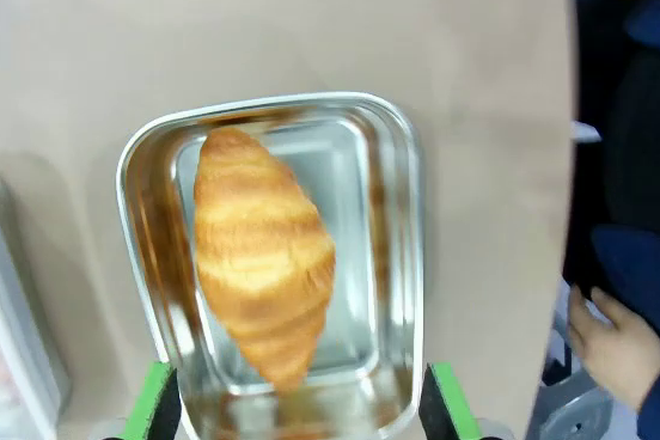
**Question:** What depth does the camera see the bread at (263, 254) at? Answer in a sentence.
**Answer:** It's roughly 0.191 metres from the lens.

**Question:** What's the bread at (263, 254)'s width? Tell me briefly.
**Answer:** About 0.067 metres, judging by the image.

